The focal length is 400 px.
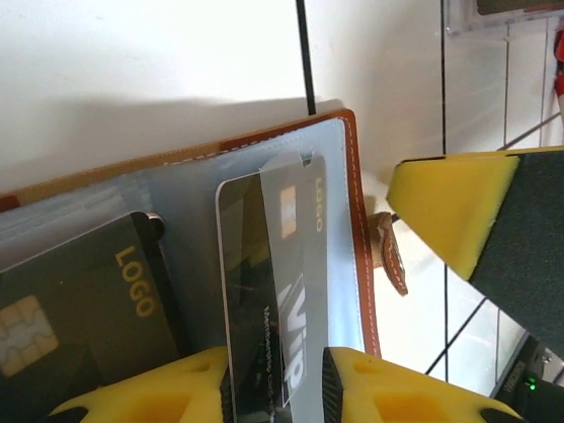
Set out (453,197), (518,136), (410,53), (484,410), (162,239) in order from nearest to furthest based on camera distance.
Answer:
(484,410) → (162,239) → (453,197) → (410,53) → (518,136)

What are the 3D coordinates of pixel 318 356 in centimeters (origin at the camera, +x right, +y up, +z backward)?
(1.1, -4.3, -11.8)

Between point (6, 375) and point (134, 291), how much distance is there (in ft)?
0.078

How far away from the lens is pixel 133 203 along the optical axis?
81 mm

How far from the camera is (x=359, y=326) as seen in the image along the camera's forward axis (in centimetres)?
15.9

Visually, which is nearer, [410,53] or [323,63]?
[323,63]

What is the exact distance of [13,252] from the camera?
0.212 ft

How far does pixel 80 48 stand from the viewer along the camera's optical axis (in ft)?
0.249

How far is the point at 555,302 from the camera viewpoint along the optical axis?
4.00 inches

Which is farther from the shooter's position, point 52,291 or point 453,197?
point 453,197

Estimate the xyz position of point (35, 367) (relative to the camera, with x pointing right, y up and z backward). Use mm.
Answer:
(-40, -26, -64)

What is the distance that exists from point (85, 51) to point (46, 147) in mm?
20

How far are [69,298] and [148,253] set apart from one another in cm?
1.7

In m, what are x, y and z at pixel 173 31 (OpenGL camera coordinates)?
(-0.024, 0.040, -0.089)

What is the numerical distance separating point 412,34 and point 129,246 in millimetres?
146

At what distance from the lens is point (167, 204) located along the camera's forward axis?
0.271ft

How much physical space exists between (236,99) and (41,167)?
50mm

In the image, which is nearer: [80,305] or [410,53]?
[80,305]

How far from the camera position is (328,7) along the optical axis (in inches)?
4.98

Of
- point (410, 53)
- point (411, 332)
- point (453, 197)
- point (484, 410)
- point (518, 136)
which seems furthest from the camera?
point (518, 136)

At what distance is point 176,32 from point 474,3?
16.6 centimetres

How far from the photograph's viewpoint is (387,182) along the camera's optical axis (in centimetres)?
16.5

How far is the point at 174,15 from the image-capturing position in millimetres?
89
